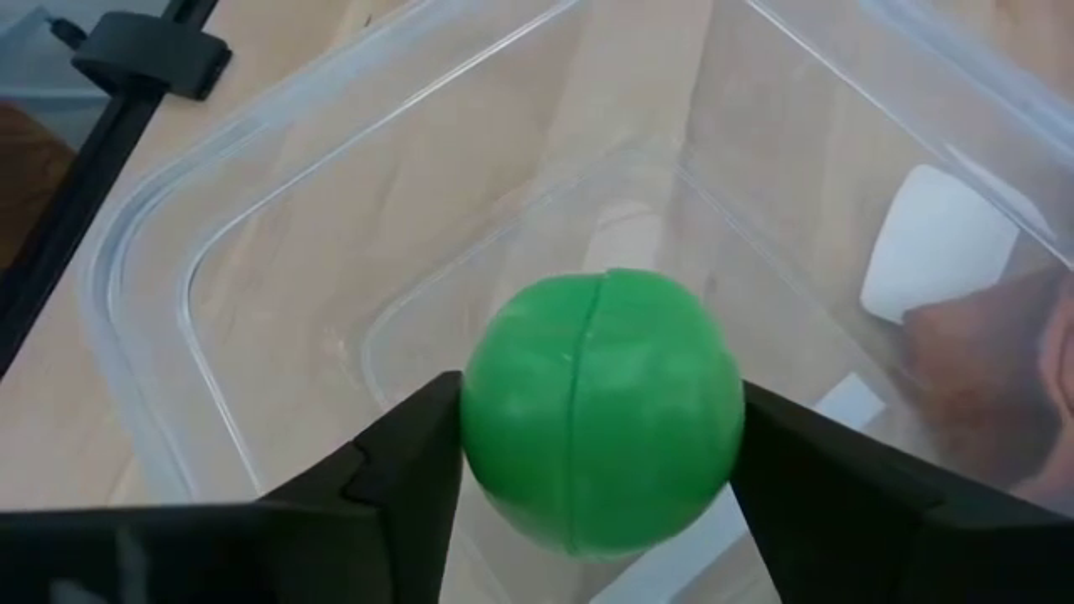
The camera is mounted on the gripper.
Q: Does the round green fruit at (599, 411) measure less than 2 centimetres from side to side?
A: No
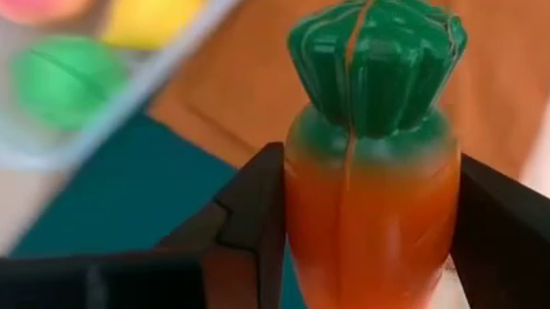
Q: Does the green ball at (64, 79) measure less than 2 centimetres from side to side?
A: No
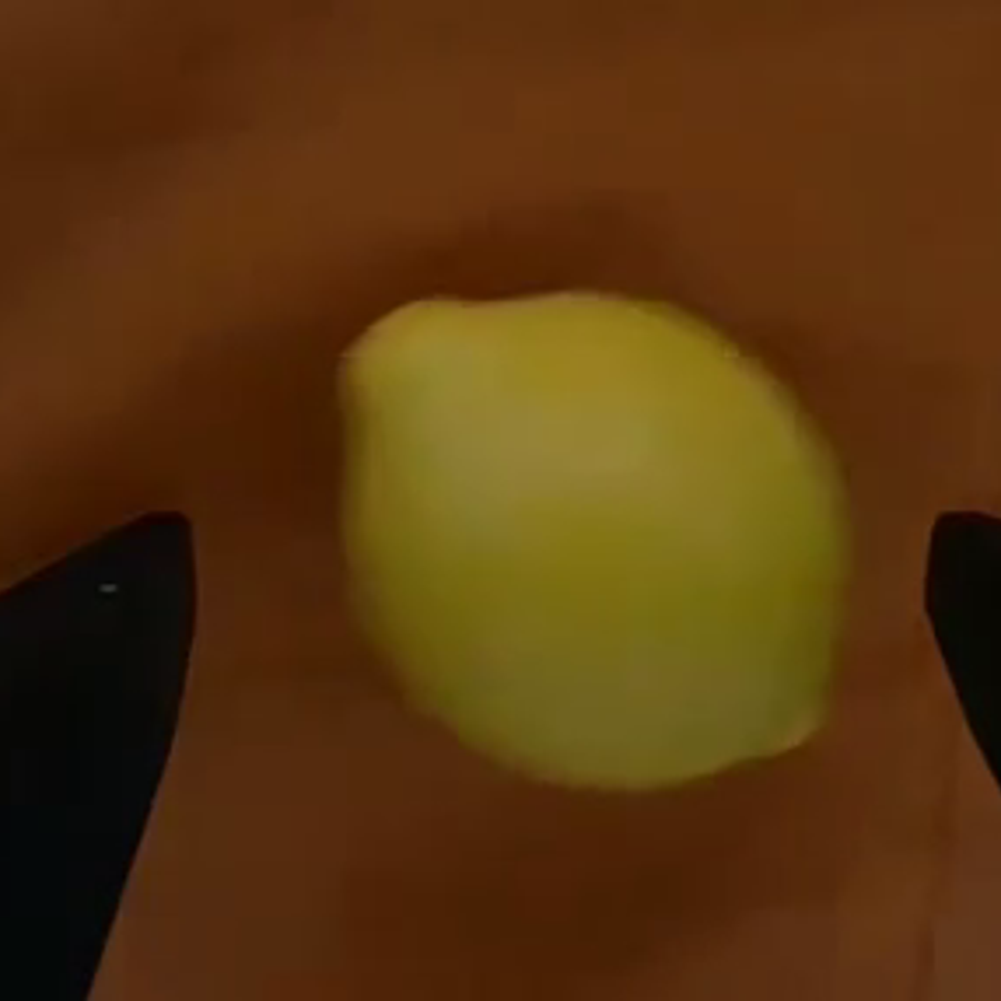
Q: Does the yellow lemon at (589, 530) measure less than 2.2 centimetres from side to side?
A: No
